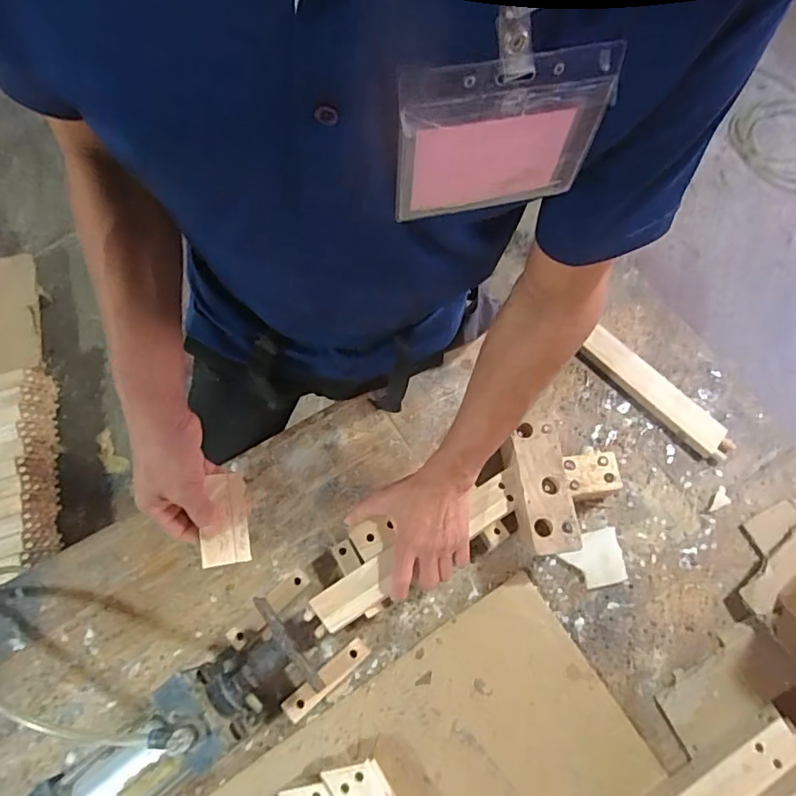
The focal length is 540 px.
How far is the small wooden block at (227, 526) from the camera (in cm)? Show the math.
Opposite edges: (221, 472), (226, 565)
True size ≈ 9.2 cm
Size in the image = sqrt((226 - 221)^2 + (565 - 472)^2) = 93 px
Depth = focal length * true size / size in the image = 540 * 9.2 / 93 = 53.4 cm
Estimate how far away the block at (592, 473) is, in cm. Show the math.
Opposite edges: (566, 480), (619, 470)
True size ≈ 6.7 cm
Size in the image = sqrt((619 - 566)^2 + (480 - 470)^2) = 54 px
Depth = focal length * true size / size in the image = 540 * 6.7 / 54 = 67.0 cm
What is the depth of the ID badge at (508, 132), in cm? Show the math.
Opposite edges: (398, 134), (610, 102)
True size ≈ 10.4 cm
Size in the image = sqrt((610 - 398)^2 + (134 - 102)^2) = 214 px
Depth = focal length * true size / size in the image = 540 * 10.4 / 214 = 26.2 cm
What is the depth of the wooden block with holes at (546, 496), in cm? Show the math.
Opposite edges: (523, 421), (554, 554)
True size ≈ 16.7 cm
Size in the image = sqrt((554 - 523)^2 + (554 - 421)^2) = 137 px
Depth = focal length * true size / size in the image = 540 * 16.7 / 137 = 65.8 cm
